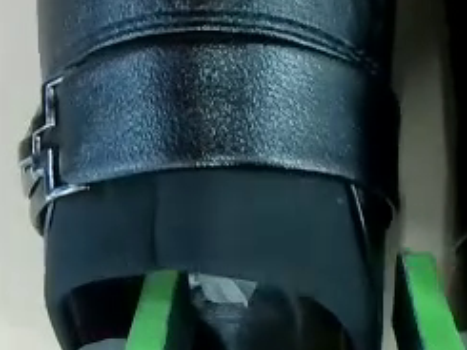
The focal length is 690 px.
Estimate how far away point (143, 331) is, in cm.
11.1
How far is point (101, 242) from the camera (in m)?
0.112
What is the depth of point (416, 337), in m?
0.117
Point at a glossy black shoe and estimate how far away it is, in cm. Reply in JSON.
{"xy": [214, 145], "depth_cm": 11.3}
